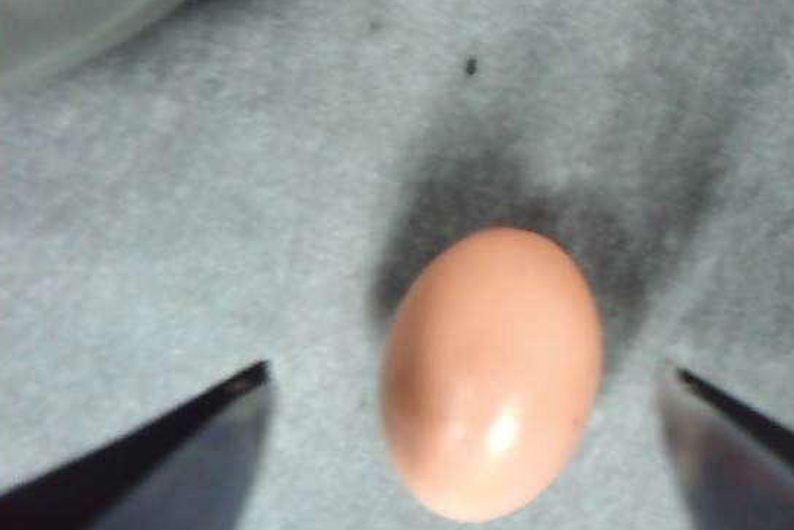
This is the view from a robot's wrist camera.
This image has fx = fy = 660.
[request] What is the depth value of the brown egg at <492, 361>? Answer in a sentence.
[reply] From the viewpoint of this photo, the brown egg at <492, 361> is 123 millimetres away.
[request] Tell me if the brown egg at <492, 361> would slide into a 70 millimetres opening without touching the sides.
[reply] Yep.
